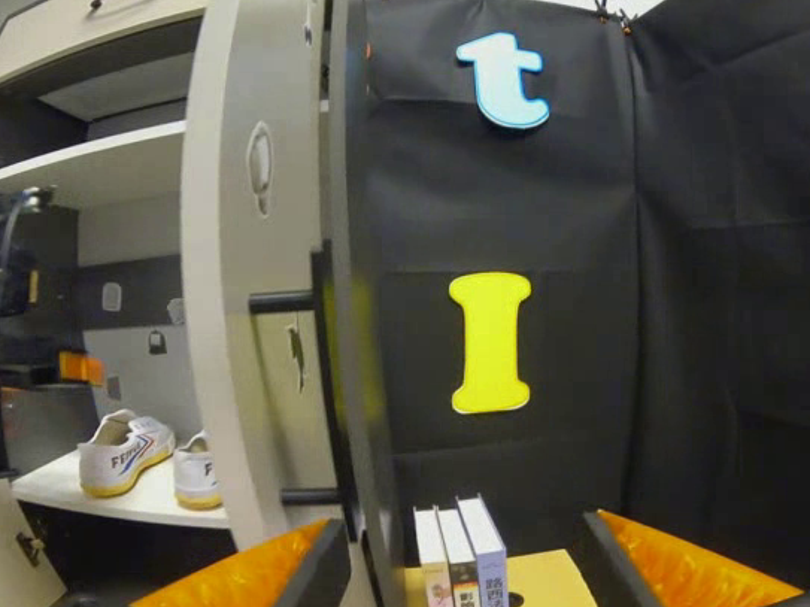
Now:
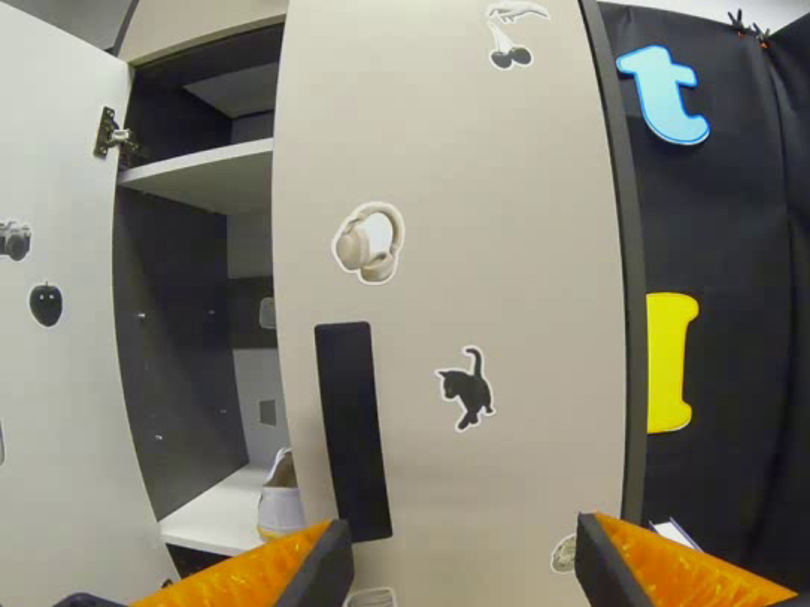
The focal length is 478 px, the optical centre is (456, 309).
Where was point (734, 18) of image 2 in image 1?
[599, 4]
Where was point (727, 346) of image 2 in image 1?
[565, 326]
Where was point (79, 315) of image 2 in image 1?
out of view
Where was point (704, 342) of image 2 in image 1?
[539, 321]
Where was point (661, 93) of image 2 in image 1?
[500, 78]
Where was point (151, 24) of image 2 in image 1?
[12, 47]
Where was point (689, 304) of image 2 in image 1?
[520, 284]
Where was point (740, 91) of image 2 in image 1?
[594, 75]
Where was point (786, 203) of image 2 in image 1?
[635, 184]
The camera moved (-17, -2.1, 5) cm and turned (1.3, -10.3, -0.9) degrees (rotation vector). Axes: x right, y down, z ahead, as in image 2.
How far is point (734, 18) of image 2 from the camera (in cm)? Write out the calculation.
Same point in image 1: (599, 4)
Lens distortion: too large to triangulate
Depth by eye ≈ 89.8 cm
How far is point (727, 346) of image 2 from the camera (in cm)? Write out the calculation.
Same point in image 1: (565, 326)
Lens distortion: too large to triangulate
Depth by eye ≈ 92.0 cm
